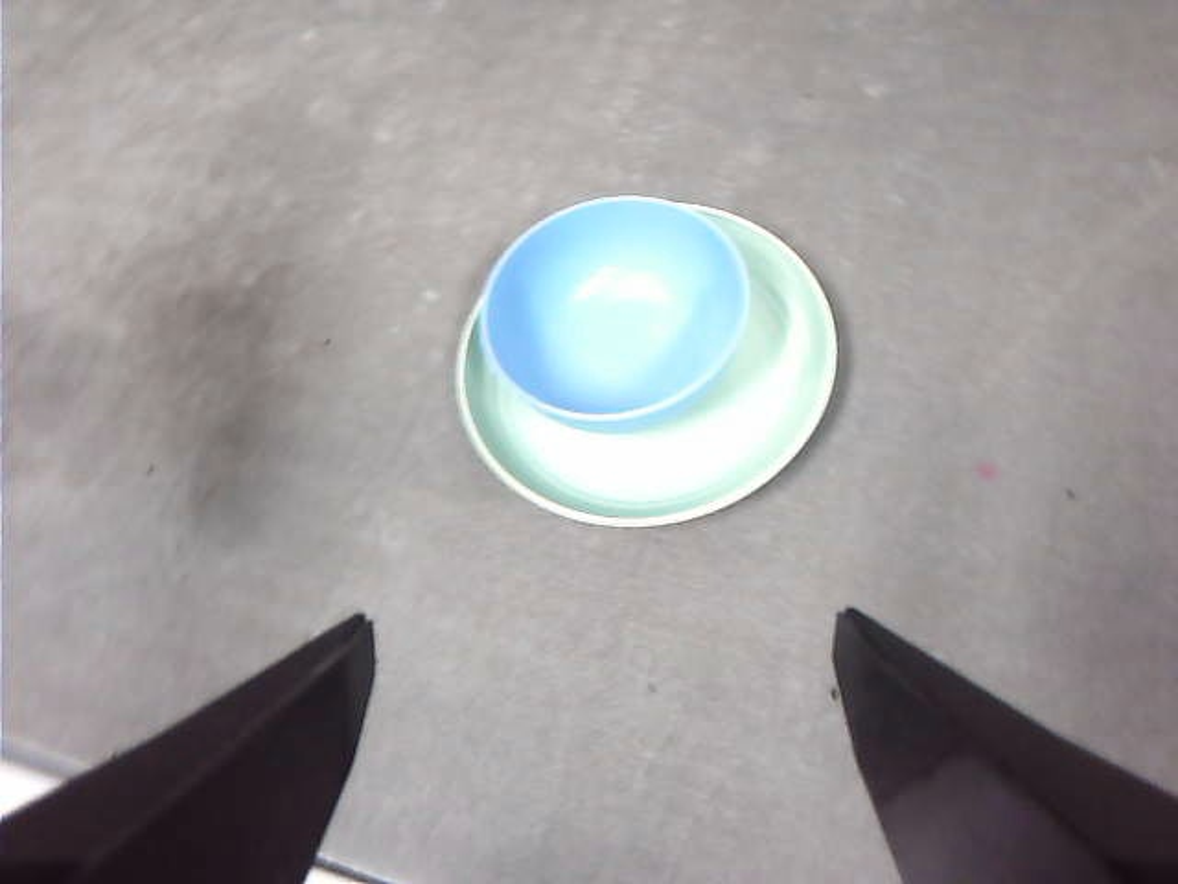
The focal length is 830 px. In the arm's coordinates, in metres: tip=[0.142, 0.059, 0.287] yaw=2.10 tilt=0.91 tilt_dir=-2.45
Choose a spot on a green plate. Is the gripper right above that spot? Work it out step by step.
Green plate: pixel (737, 452)
Spot straight below the gripper: (733, 826)
Gap right in the picture ~ 0.015 m
Gap up in the picture ~ 0.172 m
Picture right, in the arm's axes = (cos(yaw), sin(yaw)) = (cos(2.10), sin(2.10)) = (-0.505, 0.863)
Picture up, in the arm's axes = (-sin(yaw), cos(yaw)) = (-0.863, -0.505)
Move = gap right * picture right + gap up * picture up = 0.015 * (-0.505, 0.863) + 0.172 * (-0.863, -0.505) = (-0.156, -0.074) m
New position = tip + move = (0.142, 0.059) + (-0.156, -0.074) = (-0.014, -0.015) m
Distance to move = sqrt((-0.156)**2 + (-0.074)**2) = 0.173 m
Lined up (within 0.02 m)? 0.173 >= 0.02, so no
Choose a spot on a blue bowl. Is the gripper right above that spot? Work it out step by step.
Blue bowl: pixel (615, 310)
Spot straight below the gripper: (733, 826)
Gap right in the picture ~ -0.047 m
Gap up in the picture ~ 0.272 m
Picture right, in the arm's axes = (cos(yaw), sin(yaw)) = (cos(2.10), sin(2.10)) = (-0.505, 0.863)
Picture up, in the arm's axes = (-sin(yaw), cos(yaw)) = (-0.863, -0.505)
Move = gap right * picture right + gap up * picture up = -0.047 * (-0.505, 0.863) + 0.272 * (-0.863, -0.505) = (-0.211, -0.178) m
New position = tip + move = (0.142, 0.059) + (-0.211, -0.178) = (-0.069, -0.119) m
Distance to move = sqrt((-0.211)**2 + (-0.178)**2) = 0.276 m
Lined up (within 0.02 m)? 0.276 >= 0.02, so no
